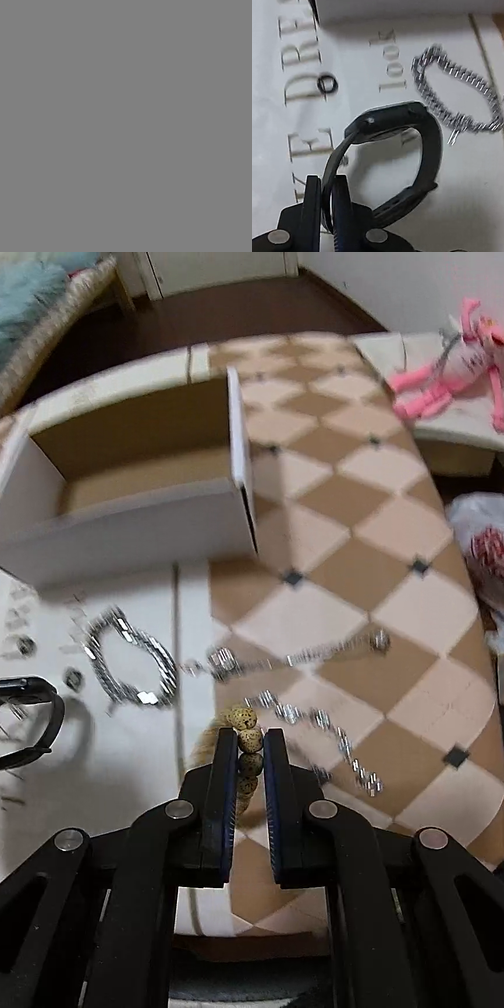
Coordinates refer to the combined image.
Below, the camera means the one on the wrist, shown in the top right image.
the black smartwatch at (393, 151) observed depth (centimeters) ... 17.5
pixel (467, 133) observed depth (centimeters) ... 18.3
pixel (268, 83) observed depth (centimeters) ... 17.3
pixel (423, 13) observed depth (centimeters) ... 19.2
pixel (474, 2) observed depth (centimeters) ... 18.6
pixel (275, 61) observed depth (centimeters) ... 17.6
